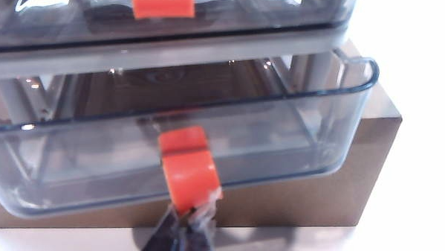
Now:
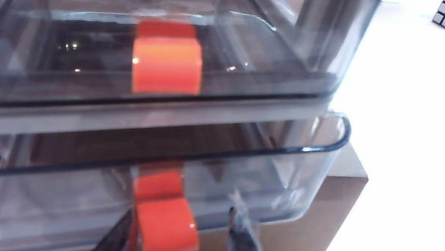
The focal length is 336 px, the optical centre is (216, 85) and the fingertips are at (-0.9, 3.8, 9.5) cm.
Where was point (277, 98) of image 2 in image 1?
[288, 31]
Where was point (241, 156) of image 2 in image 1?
[261, 102]
